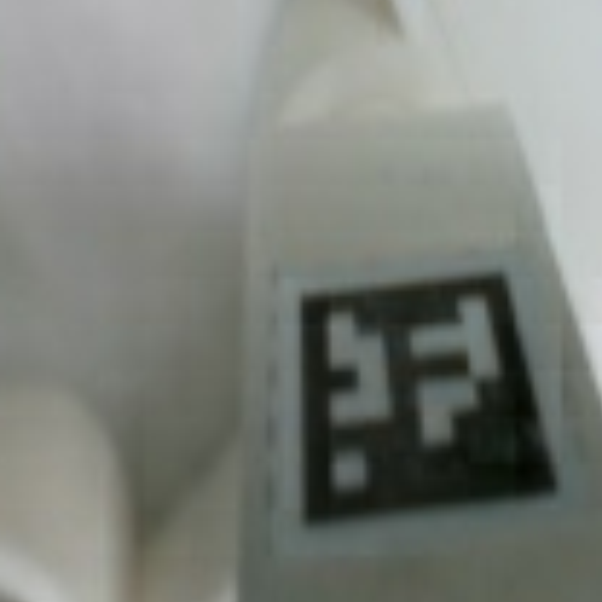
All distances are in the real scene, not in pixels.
the spot at pixel x=95, y=396 to the spot at pixel x=8, y=286 dist	1.7 cm
line length the spot at pixel x=170, y=523 to the spot at pixel x=489, y=60	7.6 cm
distance from camera to the spot at pixel x=170, y=523	16.0 cm
the spot at pixel x=8, y=286 z distance from camera	15.1 cm
the spot at pixel x=489, y=60 depth	11.5 cm
